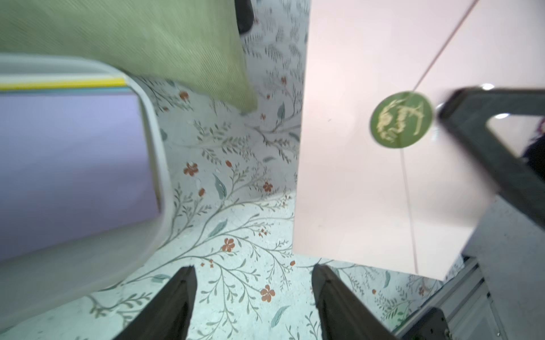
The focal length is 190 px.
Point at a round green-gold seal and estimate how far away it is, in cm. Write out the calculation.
Pixel: (402, 117)
Edges: (382, 100), (420, 138)
Apparent span = √((420 − 382)² + (138 − 100)²) = 54 px
Physical span ≈ 2.7 cm
Depth = focal length × physical span / apparent span = 190 × 2.7 / 54 = 9.5 cm
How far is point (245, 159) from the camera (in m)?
0.247
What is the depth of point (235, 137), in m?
0.248
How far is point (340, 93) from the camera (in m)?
0.099
